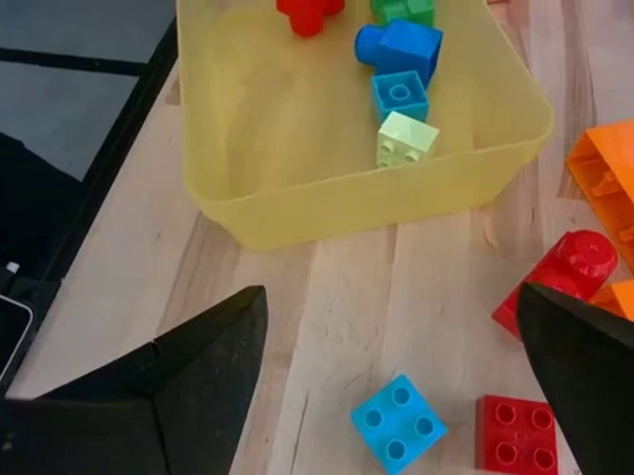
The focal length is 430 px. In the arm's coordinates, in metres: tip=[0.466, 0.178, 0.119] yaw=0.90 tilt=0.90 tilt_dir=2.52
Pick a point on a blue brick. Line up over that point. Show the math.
Blue brick: at (395, 421)
Where the gripper would land: (398, 388)
Offset right in the image ≈ -0.002 m
Offset up in the image ≈ -0.014 m
Image right, in the arm's axes = (cos(yaw), sin(yaw)) = (cos(0.90), sin(0.90)) = (0.622, 0.783)
Image up, in the arm's axes = (-sin(yaw), cos(yaw)) = (-0.783, 0.622)
Move = offset right · image right + offset up · image up = -0.002 · (0.622, 0.783) + (-0.014) · (-0.783, 0.622) = (0.010, -0.010) m
Target = tip + move = (0.466, 0.178) + (0.010, -0.010) = (0.476, 0.168) m
Distance to move = √(0.010² + (-0.010)²) = 0.014 m
Lined up already (within 0.02 m)? 0.014 < 0.02, so yes
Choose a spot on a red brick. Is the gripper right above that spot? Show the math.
Red brick: at (514, 433)
Where the gripper would land: (398, 388)
Offset right in the image ≈ 0.051 m
Offset up in the image ≈ -0.019 m
Image right, in the arm's axes = (cos(yaw), sin(yaw)) = (cos(0.90), sin(0.90)) = (0.622, 0.783)
Image up, in the arm's axes = (-sin(yaw), cos(yaw)) = (-0.783, 0.622)
Move = offset right · image right + offset up · image up = 0.051 · (0.622, 0.783) + (-0.019) · (-0.783, 0.622) = (0.047, 0.028) m
Target = tip + move = (0.466, 0.178) + (0.047, 0.028) = (0.513, 0.206) m
Distance to move = √(0.047² + 0.028²) = 0.055 m
Lined up (within 0.02 m)? 0.055 ≥ 0.02, so no
